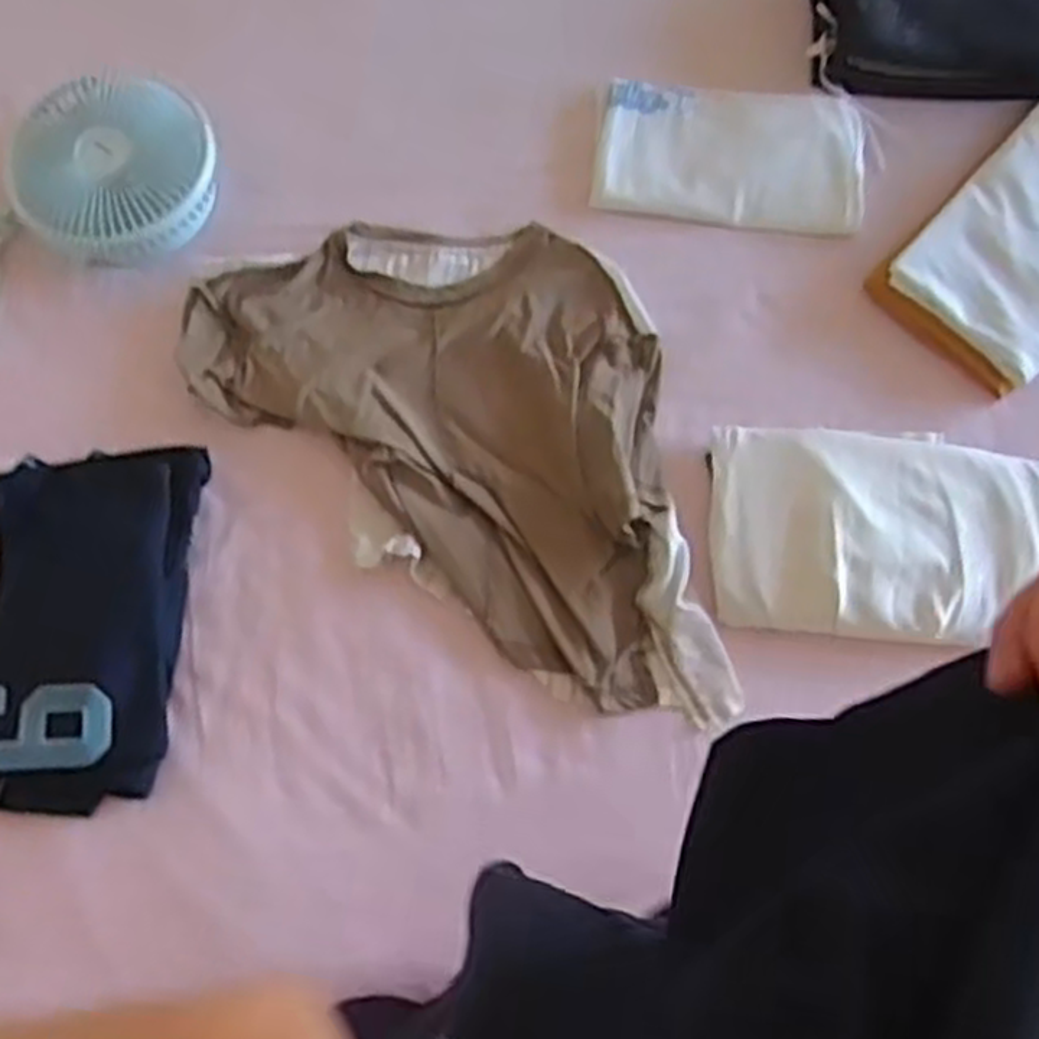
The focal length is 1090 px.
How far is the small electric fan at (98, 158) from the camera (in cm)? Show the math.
Opposite edges: (5, 169), (215, 169)
Real span: about 18.9 cm
Span in the image = 215 - 5 = 210 px
Distance from the camera = focal length * real span / span in the image = 1090 * 18.9 / 210 = 98.1 cm
